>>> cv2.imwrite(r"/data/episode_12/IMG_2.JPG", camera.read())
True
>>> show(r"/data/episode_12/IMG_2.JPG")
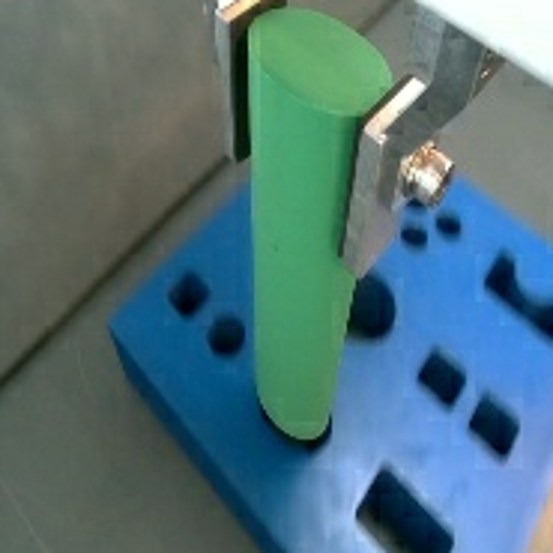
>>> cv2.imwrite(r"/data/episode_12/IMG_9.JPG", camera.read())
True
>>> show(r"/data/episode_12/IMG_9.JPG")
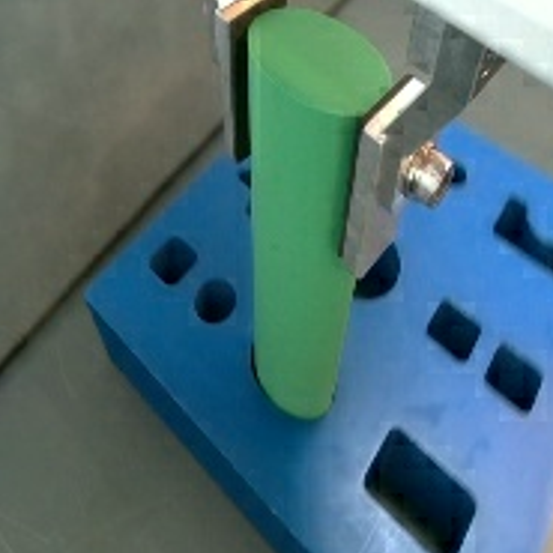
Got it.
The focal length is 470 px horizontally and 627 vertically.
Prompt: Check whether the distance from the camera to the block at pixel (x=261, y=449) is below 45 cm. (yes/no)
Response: Yes.

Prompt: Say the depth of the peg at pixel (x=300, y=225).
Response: 14.2 cm.

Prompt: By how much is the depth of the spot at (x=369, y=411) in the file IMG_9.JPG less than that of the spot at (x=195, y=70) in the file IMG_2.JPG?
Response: 16.6 cm.

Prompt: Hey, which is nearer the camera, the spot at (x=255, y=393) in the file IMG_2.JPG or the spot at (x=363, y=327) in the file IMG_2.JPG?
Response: The spot at (x=255, y=393) in the file IMG_2.JPG.

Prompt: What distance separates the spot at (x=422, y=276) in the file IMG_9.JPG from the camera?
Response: 25.8 cm.

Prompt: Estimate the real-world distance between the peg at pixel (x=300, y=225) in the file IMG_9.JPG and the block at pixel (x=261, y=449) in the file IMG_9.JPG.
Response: 9.9 cm.

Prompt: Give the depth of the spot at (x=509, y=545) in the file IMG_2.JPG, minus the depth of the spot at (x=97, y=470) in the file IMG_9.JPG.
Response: -3.4 cm.

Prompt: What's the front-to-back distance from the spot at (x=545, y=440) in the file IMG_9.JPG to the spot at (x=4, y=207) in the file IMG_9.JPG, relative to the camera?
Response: 7.3 cm.

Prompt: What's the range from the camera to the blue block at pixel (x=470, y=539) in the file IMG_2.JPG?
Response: 22.4 cm.

